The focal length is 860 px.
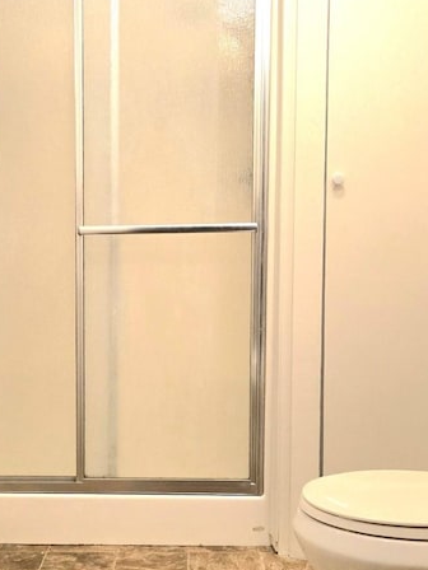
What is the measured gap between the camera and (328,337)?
2.78 metres

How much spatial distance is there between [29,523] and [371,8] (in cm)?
203

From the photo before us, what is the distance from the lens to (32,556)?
2792 millimetres

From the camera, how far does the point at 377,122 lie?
2741 mm

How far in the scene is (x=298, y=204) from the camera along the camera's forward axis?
2760 millimetres

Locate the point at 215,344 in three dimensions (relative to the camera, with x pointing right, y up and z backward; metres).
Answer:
(0.01, -0.21, -3.03)

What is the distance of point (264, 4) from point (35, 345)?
140 cm

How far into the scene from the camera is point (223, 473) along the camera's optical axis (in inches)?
119

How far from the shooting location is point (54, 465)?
3.00 meters

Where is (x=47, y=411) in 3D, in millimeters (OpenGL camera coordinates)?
(-589, -449, -3010)

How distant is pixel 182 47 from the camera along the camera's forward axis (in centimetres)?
297

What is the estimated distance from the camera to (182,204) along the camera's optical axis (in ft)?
9.84

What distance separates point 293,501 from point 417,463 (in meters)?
0.41

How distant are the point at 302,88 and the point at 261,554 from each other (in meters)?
1.53

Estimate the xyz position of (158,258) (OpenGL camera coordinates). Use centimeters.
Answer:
(-20, 9, -301)

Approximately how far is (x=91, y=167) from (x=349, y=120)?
2.92 feet

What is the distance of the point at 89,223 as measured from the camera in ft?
9.79

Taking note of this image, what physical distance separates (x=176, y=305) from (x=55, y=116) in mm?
785
